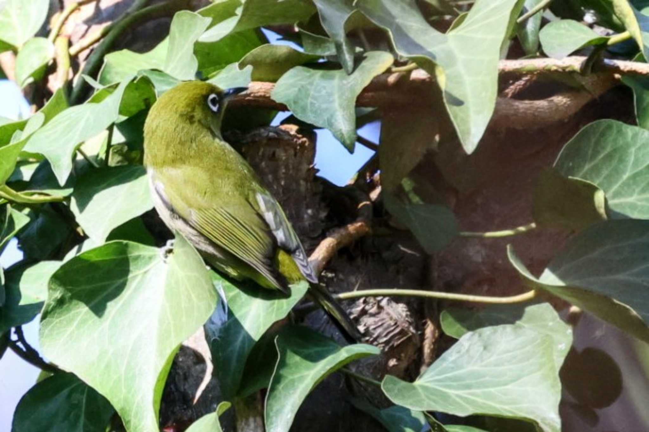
Tell me if the spot at pixel [69, 236] is beyond 30cm from the camera. Write 1 for yes and 0 for no.
1
Distance from camera to the pale green leaf located at [489, 378]: does it exceed 80cm? Write 1 for yes and 0 for no.
0
How far away from the viewer does the green bird sit, in centimeters? A rough figure will do.
48cm.
